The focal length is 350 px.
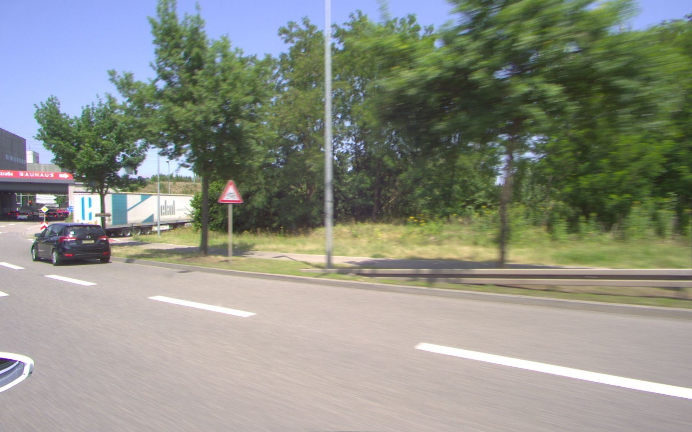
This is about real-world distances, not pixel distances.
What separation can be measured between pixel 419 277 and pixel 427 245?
892 centimetres

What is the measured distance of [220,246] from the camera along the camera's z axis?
768 inches

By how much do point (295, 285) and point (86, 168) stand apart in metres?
15.4

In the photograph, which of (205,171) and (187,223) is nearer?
(205,171)

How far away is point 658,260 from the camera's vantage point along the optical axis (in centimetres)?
1006

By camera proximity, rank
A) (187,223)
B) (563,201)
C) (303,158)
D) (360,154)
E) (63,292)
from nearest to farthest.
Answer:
(63,292), (563,201), (303,158), (360,154), (187,223)

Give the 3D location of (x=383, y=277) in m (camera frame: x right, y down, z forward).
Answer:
(0.93, 1.32, 8.89)

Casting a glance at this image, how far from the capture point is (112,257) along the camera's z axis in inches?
552

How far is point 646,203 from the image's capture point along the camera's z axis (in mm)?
13468

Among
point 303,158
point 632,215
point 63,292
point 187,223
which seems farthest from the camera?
point 187,223

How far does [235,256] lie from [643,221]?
15.7 m

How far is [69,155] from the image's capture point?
17.7 meters

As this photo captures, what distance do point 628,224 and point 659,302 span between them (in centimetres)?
936

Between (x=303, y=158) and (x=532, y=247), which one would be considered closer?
(x=532, y=247)

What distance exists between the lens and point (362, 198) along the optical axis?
972 inches

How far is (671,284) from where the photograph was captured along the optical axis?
615 cm

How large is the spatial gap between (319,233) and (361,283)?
14562mm

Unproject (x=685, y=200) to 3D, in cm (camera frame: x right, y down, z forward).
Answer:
(1356, -85, 1414)

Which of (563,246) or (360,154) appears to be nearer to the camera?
(563,246)

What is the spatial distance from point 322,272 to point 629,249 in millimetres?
9443

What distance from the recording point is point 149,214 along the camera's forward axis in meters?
35.2

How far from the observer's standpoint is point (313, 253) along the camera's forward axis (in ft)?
49.6

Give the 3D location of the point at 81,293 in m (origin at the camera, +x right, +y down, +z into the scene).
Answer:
(-5.88, 1.52, 7.85)
